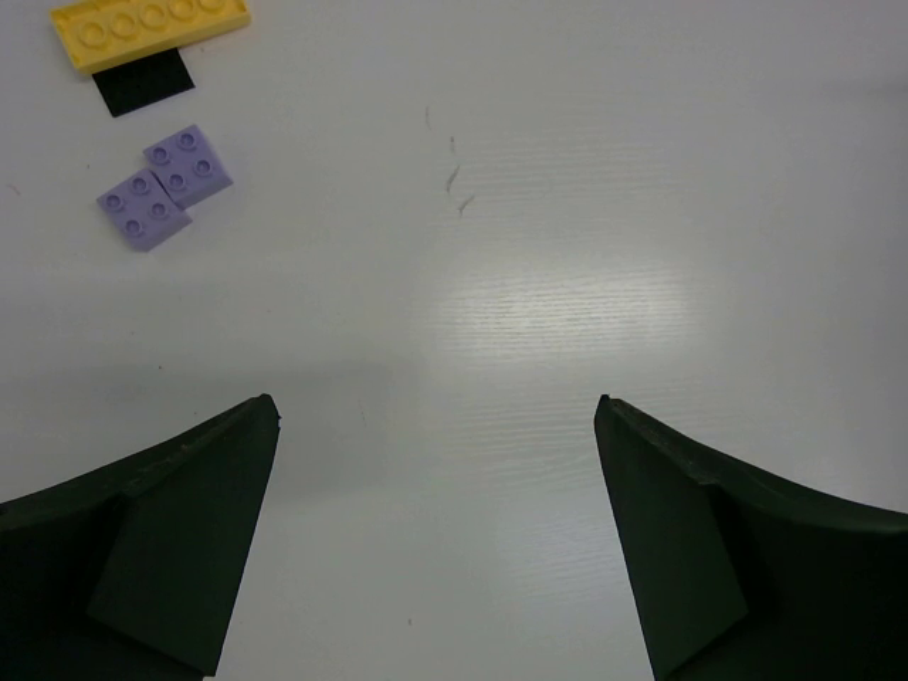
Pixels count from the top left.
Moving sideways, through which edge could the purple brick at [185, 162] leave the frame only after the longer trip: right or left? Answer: right
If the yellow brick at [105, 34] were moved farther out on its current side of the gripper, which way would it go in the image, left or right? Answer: left
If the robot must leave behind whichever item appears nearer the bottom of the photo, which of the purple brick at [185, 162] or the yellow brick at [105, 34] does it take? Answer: the yellow brick
